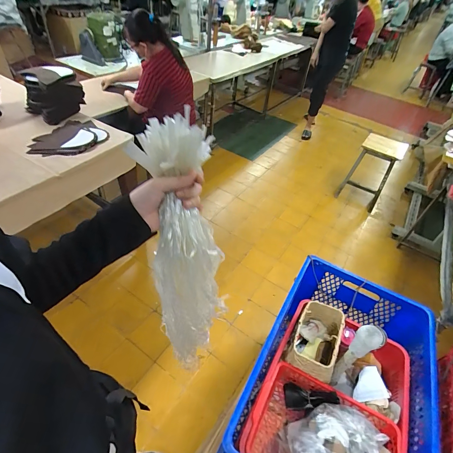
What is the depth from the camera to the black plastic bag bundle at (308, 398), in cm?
92.4
